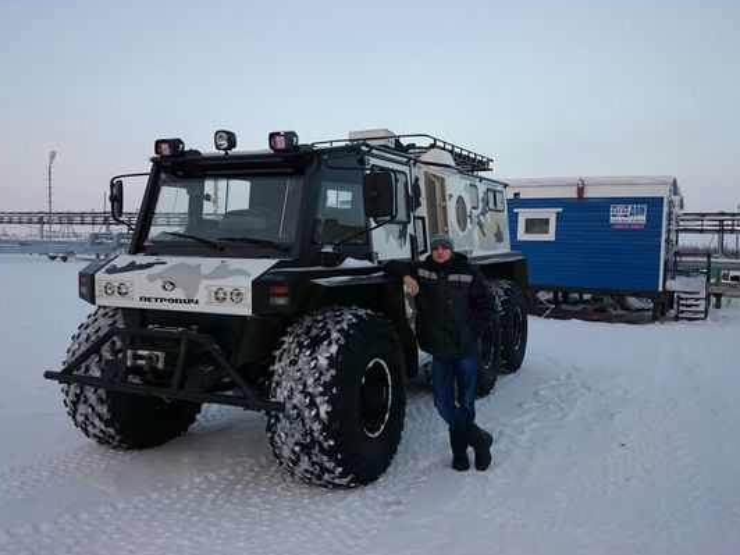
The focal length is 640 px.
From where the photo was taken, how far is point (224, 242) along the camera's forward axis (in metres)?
4.68

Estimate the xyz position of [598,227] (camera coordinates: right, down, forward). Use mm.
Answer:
(5224, -1145, 14713)

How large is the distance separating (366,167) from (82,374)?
264 centimetres

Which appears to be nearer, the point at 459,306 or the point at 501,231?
the point at 459,306

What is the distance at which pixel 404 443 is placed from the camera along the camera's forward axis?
5389mm

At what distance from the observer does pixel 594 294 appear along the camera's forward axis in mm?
14949

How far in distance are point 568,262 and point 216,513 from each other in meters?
12.6

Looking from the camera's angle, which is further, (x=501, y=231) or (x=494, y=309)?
(x=501, y=231)

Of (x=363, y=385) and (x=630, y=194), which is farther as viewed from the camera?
(x=630, y=194)

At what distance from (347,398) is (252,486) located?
0.96 m

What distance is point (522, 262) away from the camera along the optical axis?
9.08 meters

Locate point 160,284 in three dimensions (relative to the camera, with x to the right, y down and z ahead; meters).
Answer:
(-1.43, 0.05, 4.36)

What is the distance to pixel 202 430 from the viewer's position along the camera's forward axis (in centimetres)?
569

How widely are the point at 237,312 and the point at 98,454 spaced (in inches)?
74.7

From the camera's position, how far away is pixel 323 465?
13.5 feet

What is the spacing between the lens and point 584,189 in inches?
585

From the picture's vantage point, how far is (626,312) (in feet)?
52.7

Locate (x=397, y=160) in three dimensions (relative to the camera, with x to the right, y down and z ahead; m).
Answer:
(0.24, -1.03, 5.67)

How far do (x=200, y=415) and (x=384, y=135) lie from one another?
3394 millimetres

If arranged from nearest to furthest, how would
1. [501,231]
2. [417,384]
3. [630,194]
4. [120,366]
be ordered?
1. [120,366]
2. [417,384]
3. [501,231]
4. [630,194]

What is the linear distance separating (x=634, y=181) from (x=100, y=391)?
42.2 feet

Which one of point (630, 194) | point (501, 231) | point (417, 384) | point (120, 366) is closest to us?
point (120, 366)

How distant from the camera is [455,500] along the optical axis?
168 inches
